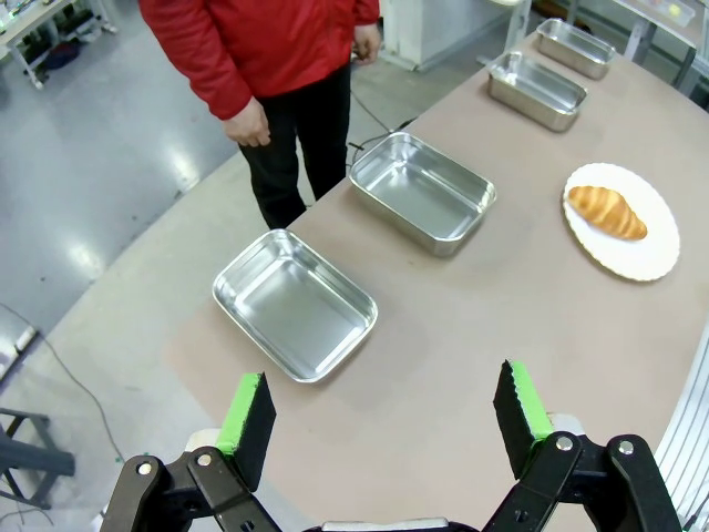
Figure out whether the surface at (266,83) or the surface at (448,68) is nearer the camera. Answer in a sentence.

Of the two, the surface at (448,68) and the surface at (266,83), the one nearest the camera is the surface at (266,83).

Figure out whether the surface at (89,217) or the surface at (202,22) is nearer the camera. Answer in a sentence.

Of the two, the surface at (202,22) and the surface at (89,217), the one nearest the camera is the surface at (202,22).

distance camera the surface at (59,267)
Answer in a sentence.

The image puts the surface at (59,267) at a depth of 166 cm.

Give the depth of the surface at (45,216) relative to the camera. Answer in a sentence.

The z-distance from the camera to the surface at (45,216) is 184 cm.

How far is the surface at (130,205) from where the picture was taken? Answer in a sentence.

Measured from the camera, the surface at (130,205) is 180 cm away.

